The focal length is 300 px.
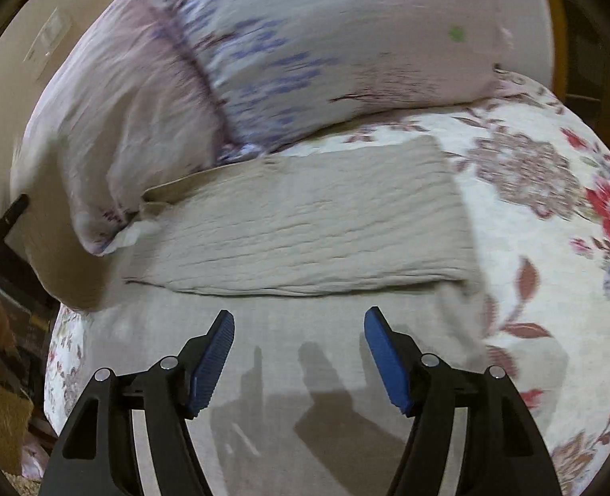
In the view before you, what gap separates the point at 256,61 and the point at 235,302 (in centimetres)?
23.5

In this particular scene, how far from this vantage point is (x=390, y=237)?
0.655 ft

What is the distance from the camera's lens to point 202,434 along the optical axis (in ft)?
0.52

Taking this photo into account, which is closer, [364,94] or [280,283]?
[280,283]

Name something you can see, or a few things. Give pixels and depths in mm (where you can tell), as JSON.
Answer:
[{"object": "beige cable-knit sweater", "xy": [300, 238]}, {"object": "floral bedspread", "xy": [540, 230], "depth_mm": 157}]

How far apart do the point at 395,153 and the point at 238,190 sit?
0.17m

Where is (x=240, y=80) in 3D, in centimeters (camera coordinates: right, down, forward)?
(-6.9, -18.0, 26.1)

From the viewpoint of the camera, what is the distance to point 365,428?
131mm

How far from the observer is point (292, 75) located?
0.25m

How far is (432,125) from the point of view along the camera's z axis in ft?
0.89

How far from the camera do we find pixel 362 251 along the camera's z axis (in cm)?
20.1

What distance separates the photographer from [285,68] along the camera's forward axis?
24.5cm

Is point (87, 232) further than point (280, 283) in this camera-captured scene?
Yes

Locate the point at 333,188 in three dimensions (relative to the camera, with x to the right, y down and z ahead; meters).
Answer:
(0.026, -0.054, 0.254)

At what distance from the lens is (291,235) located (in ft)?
0.78

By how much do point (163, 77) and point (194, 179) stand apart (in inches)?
5.45

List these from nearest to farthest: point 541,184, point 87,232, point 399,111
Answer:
point 541,184, point 399,111, point 87,232

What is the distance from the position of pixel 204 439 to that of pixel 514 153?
1.167 ft
